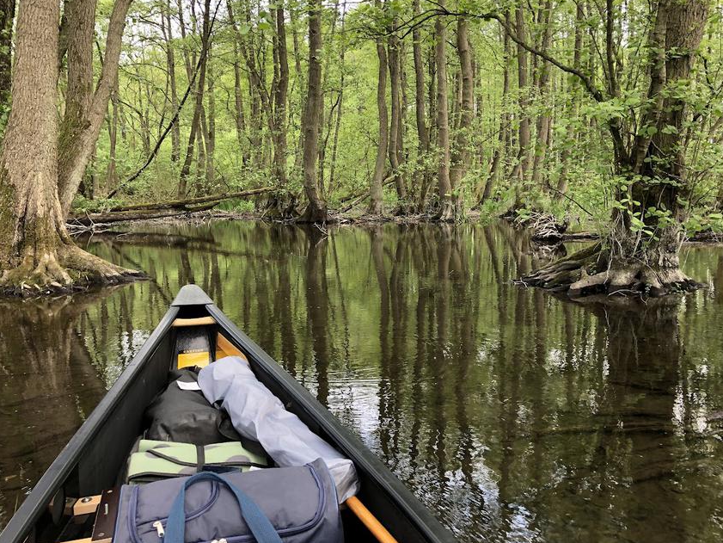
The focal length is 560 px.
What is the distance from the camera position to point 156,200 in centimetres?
2748

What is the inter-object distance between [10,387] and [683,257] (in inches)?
490

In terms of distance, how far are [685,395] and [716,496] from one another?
1.55 meters

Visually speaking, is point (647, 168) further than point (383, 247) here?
No

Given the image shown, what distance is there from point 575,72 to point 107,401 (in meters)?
6.98

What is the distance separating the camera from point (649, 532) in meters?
2.70

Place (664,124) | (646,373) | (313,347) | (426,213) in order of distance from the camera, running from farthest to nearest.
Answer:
(426,213), (664,124), (313,347), (646,373)

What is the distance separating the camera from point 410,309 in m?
7.72

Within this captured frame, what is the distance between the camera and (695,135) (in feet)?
23.6

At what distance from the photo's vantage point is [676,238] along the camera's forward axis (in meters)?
7.99

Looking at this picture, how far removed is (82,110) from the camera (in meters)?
10.6

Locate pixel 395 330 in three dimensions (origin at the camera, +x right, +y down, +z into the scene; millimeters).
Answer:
(397, 701, 6608)

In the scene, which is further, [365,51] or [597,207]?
[365,51]

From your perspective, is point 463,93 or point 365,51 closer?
point 463,93

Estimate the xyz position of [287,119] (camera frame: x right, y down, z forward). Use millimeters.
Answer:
(-3077, -6338, 23294)

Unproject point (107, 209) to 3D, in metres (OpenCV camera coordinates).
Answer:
(-8.83, -2.15, 19.51)

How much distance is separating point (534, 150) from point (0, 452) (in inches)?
247

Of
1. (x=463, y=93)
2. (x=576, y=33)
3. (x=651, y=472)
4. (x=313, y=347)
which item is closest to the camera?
(x=651, y=472)

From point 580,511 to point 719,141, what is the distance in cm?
695

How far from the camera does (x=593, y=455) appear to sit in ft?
11.4

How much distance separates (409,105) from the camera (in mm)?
31595

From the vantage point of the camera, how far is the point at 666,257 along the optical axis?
8.24 metres

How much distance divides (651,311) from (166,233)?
17687 mm
